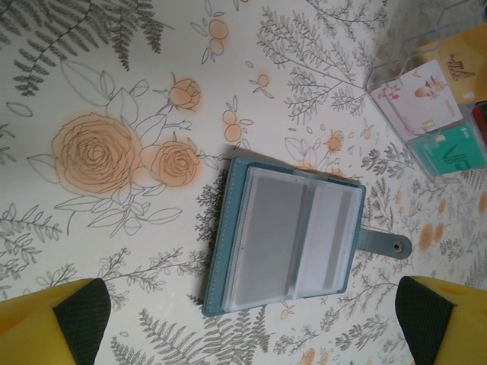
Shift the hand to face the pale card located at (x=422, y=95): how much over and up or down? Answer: To face the pale card located at (x=422, y=95) head-on, the hand should translate 157 millimeters right and 27 millimeters up.
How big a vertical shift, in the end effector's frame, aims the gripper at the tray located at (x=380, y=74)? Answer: The up/down offset of the tray located at (x=380, y=74) from the tool axis, in the gripper frame, is 44 millimeters up.
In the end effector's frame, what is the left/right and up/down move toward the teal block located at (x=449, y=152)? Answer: The in-plane displacement from the gripper axis to the teal block located at (x=449, y=152) amounts to 222 millimeters right and 40 millimeters down.
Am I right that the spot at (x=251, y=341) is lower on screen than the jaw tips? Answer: Yes.
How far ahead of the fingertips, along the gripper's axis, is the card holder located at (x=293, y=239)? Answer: The approach depth from the fingertips to the card holder located at (x=293, y=239) is about 111 millimeters.
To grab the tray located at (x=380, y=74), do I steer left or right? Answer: The lateral correction needed for the tray located at (x=380, y=74) is to the right.
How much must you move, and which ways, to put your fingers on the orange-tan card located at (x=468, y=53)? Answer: The hand-frame displacement from the fingertips to the orange-tan card located at (x=468, y=53) is 181 millimeters right, 62 millimeters up and 196 millimeters forward.
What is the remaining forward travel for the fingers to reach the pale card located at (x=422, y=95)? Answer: Depth-wise, along the approach, the pale card located at (x=422, y=95) lies in front of the fingers by 205 millimeters.
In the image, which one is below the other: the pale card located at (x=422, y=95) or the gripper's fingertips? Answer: The gripper's fingertips appear below the pale card located at (x=422, y=95) in the image.
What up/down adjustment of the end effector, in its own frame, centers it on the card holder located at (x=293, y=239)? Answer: The TCP, moving up or down in the gripper's own frame to center on the card holder located at (x=293, y=239), needs to go 63 millimeters down.
